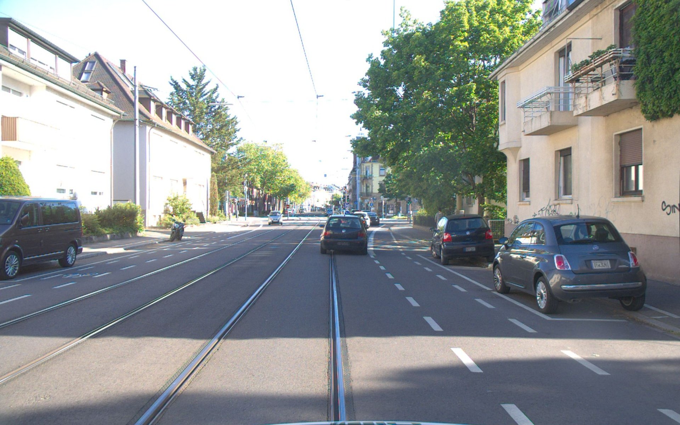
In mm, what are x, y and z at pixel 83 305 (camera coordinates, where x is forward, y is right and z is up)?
(9459, -4336, -1522)

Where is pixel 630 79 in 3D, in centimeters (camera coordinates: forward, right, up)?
(1428, 711, 309)

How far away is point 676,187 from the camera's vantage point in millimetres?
12072

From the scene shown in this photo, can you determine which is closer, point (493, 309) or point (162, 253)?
point (493, 309)

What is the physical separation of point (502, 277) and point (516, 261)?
1052mm

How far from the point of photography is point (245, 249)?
23.0 metres

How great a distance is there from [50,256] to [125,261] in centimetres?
294

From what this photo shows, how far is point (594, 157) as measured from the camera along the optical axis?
15788 millimetres

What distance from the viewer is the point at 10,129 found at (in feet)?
75.3

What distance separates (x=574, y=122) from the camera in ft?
54.7

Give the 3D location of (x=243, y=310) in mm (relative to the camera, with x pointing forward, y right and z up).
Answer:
(8859, -1578, -1500)

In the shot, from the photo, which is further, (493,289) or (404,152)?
(404,152)

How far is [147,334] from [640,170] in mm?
12048

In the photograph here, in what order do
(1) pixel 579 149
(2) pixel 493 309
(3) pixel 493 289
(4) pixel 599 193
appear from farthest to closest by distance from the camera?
1. (1) pixel 579 149
2. (4) pixel 599 193
3. (3) pixel 493 289
4. (2) pixel 493 309

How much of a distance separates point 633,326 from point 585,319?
66 centimetres

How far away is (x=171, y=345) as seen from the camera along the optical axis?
21.7ft

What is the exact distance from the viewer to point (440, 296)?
35.0 feet

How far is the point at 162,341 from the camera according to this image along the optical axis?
6794mm

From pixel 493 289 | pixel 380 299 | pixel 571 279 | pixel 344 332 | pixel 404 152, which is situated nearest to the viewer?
pixel 344 332

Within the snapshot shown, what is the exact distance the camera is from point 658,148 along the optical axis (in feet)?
41.7

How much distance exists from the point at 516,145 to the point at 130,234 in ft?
70.5

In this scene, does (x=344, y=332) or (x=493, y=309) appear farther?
(x=493, y=309)

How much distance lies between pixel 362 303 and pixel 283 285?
2677mm
